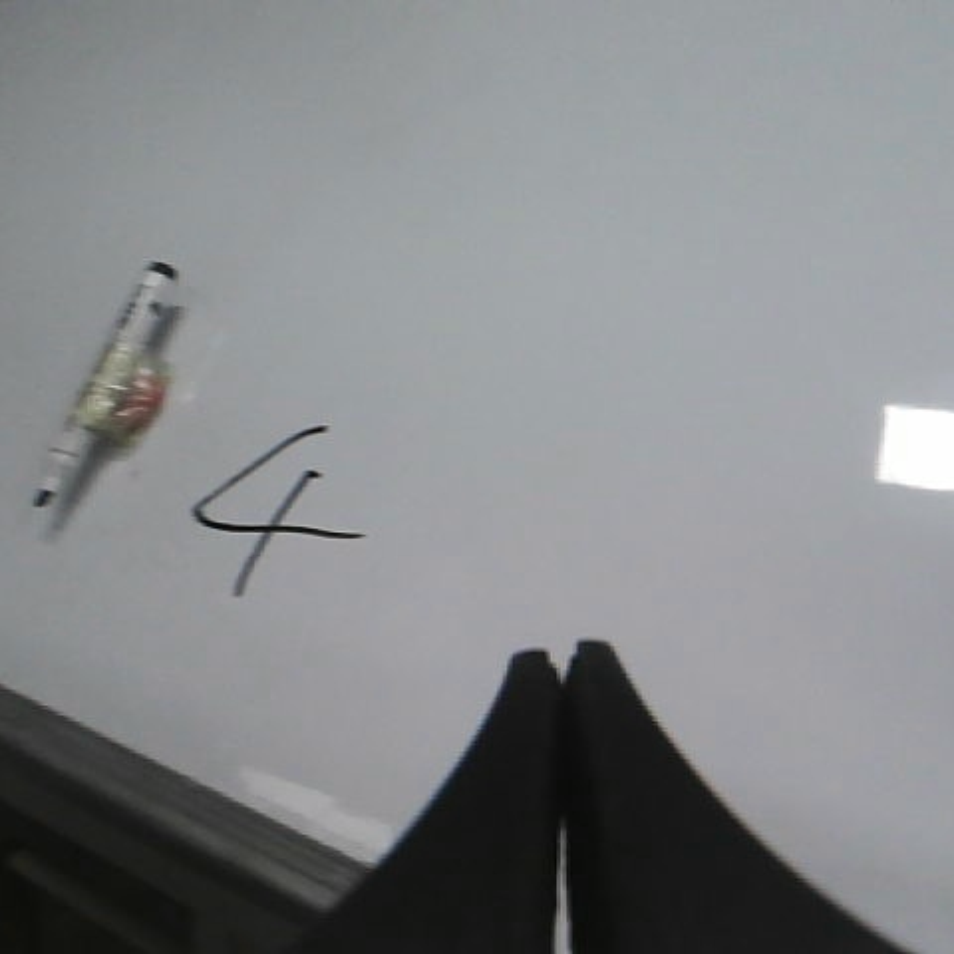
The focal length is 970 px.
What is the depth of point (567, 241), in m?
0.43
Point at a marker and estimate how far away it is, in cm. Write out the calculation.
Pixel: (134, 326)
Edge pixels: (43, 505), (167, 265)
Size in the image = √((167 - 43)² + (505 - 265)²) = 270 px
True size ≈ 12.9 cm
Depth = focal length · true size / size in the image = 970 · 12.9 / 270 = 46.3 cm
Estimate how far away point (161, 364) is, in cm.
48.4
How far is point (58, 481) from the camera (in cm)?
44.2
